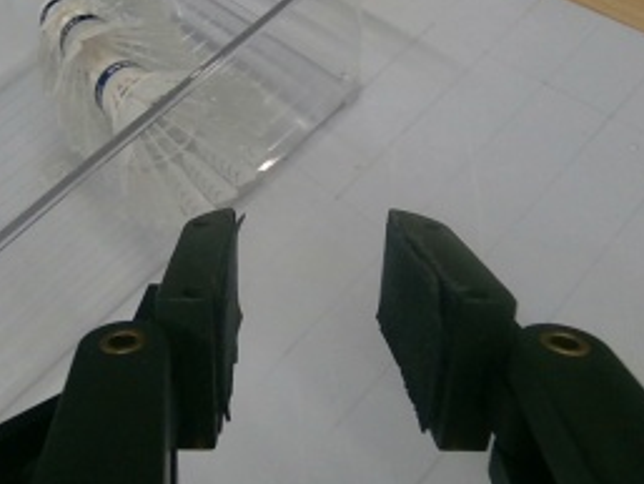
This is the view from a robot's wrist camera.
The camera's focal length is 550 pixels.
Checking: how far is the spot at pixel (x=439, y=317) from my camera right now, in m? It's roughly 0.082 m from the lens.
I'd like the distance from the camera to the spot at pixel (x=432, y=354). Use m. I'd estimate 0.084 m.
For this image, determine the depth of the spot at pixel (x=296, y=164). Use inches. Depth: 9.3 in.
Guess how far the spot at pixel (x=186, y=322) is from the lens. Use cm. Roughly 7.6 cm.
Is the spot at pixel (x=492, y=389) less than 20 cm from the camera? yes
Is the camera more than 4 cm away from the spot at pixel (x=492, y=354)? yes
